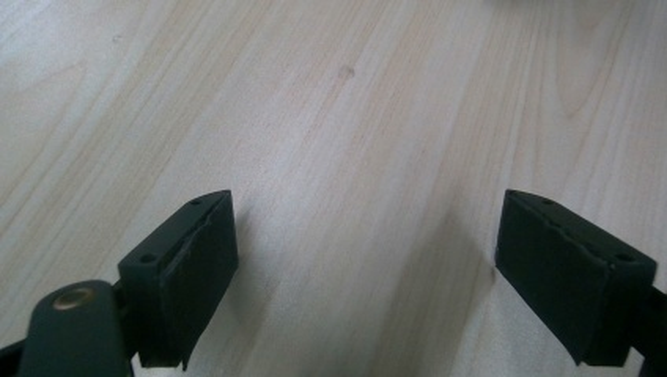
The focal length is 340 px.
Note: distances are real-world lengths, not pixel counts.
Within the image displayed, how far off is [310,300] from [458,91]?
9.1 centimetres

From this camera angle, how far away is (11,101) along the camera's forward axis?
11.6cm

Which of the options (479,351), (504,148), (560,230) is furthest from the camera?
(504,148)

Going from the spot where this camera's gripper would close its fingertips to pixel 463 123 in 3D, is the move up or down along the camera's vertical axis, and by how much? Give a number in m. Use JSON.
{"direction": "up", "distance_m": 0.031}

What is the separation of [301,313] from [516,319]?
0.213 feet

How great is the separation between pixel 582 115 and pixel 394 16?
0.264ft

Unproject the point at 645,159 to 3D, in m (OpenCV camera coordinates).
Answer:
(0.112, -0.011, 0.121)

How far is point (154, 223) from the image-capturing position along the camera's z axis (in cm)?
10.6

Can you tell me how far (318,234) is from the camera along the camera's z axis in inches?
4.23

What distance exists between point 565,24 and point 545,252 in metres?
0.115

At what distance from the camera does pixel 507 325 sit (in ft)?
0.334

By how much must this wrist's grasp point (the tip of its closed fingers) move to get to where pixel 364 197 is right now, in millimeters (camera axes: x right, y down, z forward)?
(0, -5, -2)

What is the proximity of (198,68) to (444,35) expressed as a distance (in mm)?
95

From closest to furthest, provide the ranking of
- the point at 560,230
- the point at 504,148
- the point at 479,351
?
1. the point at 560,230
2. the point at 479,351
3. the point at 504,148

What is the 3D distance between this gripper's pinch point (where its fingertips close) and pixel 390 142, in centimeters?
2.6

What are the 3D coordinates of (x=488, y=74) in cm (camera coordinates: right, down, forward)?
(5.9, -4.4, 12.9)

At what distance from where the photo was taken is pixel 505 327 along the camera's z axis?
102mm

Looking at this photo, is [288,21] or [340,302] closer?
[340,302]

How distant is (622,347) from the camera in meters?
0.062

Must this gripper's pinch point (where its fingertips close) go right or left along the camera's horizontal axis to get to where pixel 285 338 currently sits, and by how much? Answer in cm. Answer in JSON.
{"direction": "left", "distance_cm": 2.4}

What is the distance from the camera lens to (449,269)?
0.106 m

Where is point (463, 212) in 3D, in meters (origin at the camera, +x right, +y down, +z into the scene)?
(0.042, 0.008, 0.112)

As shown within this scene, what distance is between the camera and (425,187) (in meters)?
0.114

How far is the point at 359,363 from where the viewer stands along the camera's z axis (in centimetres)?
9.7

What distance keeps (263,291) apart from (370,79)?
0.271 feet

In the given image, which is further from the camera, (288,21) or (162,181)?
(288,21)
